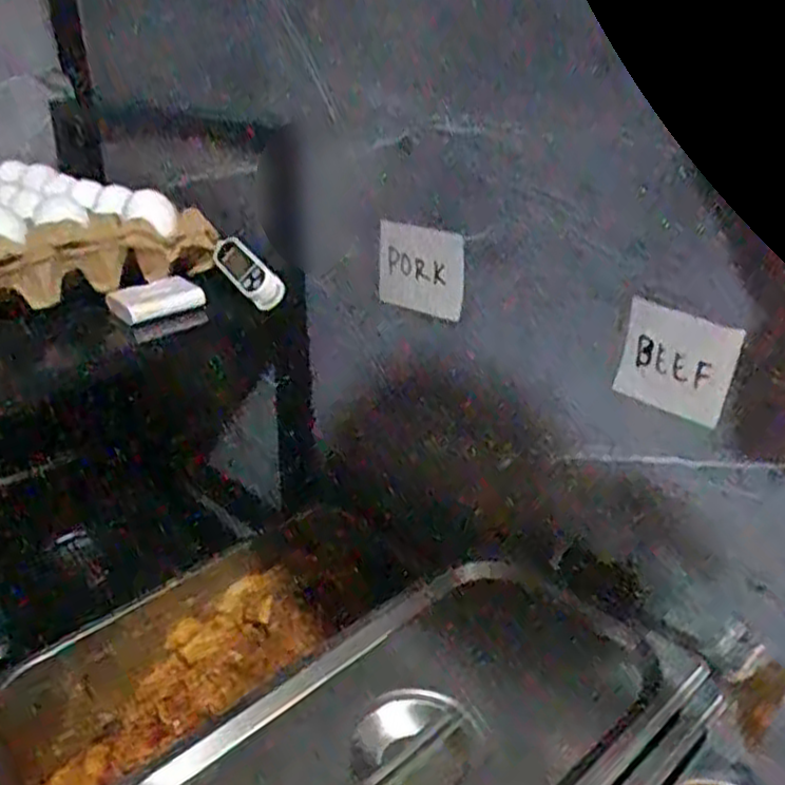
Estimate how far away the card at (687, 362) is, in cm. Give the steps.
Endpoints: (623, 345), (732, 380)
True size ≈ 5.9 cm
Apparent size = √((732 − 623)² + (380 − 345)²) = 114 px
Focal length ≈ 790 px
Distance from the camera = focal length × true size / apparent size = 790 × 5.9 / 114 = 40.9 cm
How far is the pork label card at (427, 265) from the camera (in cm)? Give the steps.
Endpoints: (382, 220), (458, 321)
True size ≈ 8.6 cm
Apparent size = √((458 − 382)² + (321 − 220)²) = 126 px
Distance from the camera = focal length × true size / apparent size = 790 × 8.6 / 126 = 53.9 cm
